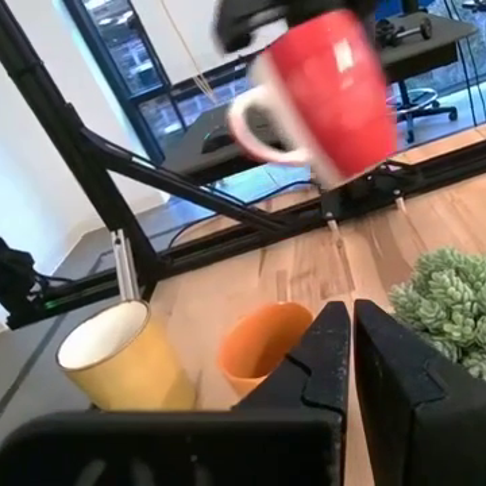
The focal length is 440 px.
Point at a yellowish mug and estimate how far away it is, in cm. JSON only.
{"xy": [118, 358], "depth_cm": 37.5}
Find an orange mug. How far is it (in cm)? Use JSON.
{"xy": [267, 331], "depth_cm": 39.4}
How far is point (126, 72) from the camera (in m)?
3.21
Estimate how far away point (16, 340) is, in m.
2.56
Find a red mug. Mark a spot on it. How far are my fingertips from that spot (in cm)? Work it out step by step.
Where the fingertips would meet: at (349, 318), depth ≈ 10.9 cm
Red mug: at (319, 92), depth ≈ 29.2 cm
Ahead = object depth - fingertip depth = 29.2 - 10.9 = 18.3 cm
Right of the fingertips ≈ -0.2 cm
Down from the fingertips ≈ -12.0 cm
Total distance = √(ahead² + right² + down²) = √(18.3² + (-0.2)² + (-12.0)²) = 21.9 cm
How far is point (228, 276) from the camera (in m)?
0.66
